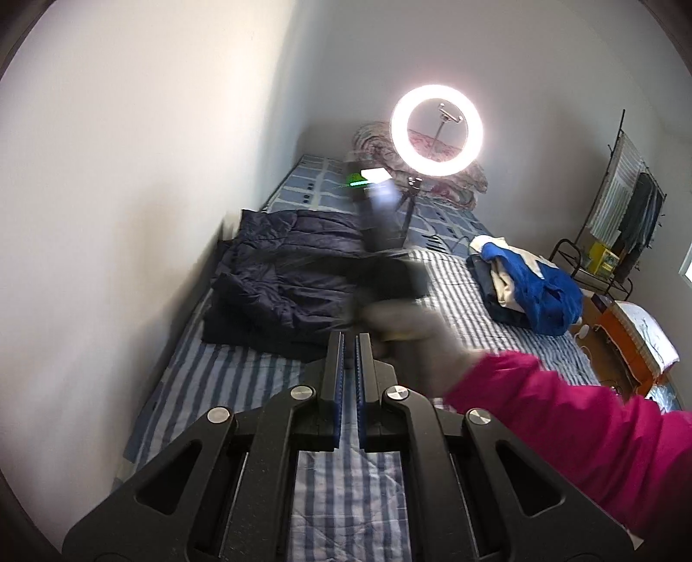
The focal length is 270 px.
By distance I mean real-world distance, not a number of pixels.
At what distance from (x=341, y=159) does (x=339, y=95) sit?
1.363ft

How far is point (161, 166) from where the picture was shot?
244 mm

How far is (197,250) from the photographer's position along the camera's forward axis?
16.22 inches

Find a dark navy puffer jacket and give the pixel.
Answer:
[286,277]

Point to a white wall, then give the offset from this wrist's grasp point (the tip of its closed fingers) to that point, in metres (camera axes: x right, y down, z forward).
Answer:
(130, 173), offset (-0.223, -0.136, 0.060)

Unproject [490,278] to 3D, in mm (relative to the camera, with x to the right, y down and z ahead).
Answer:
(365, 15, 608)

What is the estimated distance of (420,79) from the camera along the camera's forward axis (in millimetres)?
1257

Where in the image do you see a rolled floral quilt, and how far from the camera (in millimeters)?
(467, 182), 1211 millimeters

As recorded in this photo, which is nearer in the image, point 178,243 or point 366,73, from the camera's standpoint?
point 178,243

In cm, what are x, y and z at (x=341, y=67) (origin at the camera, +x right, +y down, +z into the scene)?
(-3.2, -120.0, 122.1)

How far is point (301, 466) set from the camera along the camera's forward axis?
234mm

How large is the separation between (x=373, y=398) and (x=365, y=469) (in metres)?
0.26

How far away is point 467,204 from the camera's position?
1315 mm

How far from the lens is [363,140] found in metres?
1.14

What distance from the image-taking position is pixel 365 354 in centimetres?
10.0

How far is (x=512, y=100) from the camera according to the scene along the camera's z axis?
4.132 ft

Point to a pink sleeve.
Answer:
(562, 432)

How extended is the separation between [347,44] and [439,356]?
1676mm

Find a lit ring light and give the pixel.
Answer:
[437, 130]

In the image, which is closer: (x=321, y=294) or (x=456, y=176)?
(x=321, y=294)

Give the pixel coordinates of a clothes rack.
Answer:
(627, 195)

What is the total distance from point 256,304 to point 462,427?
13.26 inches

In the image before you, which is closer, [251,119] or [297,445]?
[297,445]
